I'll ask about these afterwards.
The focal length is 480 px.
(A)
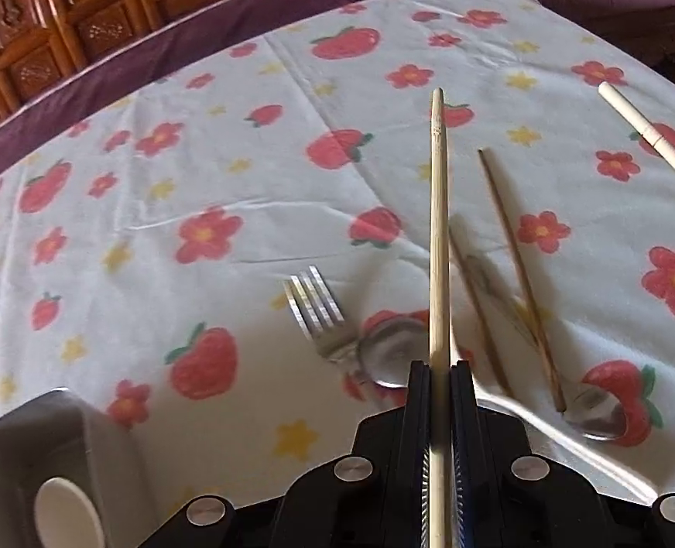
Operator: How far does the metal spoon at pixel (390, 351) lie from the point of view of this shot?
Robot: 26.1 centimetres.
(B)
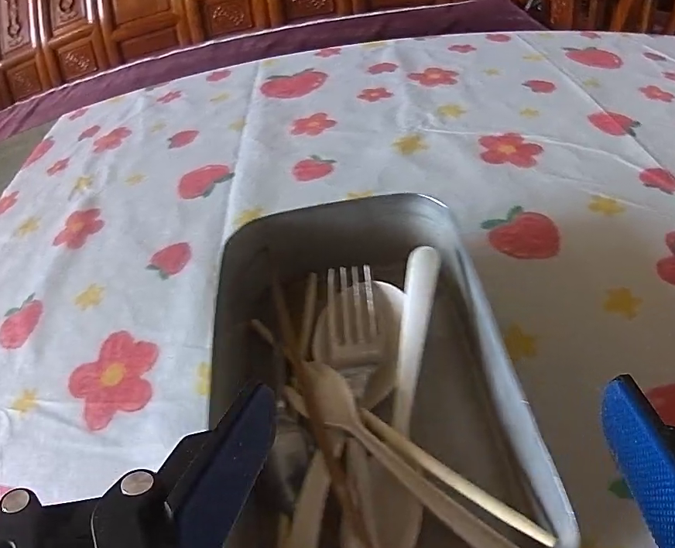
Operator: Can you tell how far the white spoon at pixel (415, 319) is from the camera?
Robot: 21.8 centimetres.
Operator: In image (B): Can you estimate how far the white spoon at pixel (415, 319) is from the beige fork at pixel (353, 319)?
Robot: 3.5 centimetres.
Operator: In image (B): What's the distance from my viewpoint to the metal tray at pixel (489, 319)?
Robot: 18.8 centimetres.
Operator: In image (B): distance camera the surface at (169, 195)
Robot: 39.5 centimetres.
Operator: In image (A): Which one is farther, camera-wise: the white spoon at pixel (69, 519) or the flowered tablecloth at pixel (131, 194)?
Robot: The flowered tablecloth.
